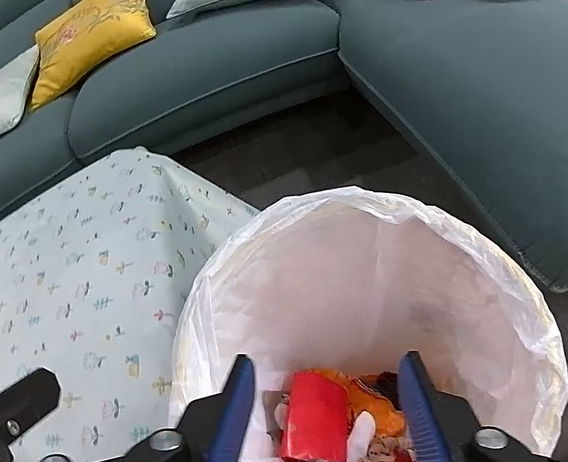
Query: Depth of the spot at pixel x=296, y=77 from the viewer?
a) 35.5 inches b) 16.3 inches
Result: a
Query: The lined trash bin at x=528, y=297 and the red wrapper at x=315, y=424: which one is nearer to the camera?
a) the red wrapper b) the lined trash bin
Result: b
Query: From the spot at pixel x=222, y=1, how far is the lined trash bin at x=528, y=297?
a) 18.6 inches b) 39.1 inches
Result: b
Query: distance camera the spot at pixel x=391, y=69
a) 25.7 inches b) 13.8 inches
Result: a
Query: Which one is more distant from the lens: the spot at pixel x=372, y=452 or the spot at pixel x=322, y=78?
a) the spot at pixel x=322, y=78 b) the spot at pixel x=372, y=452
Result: a
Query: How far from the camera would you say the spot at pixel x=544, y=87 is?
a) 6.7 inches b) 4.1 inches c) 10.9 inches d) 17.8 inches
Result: d
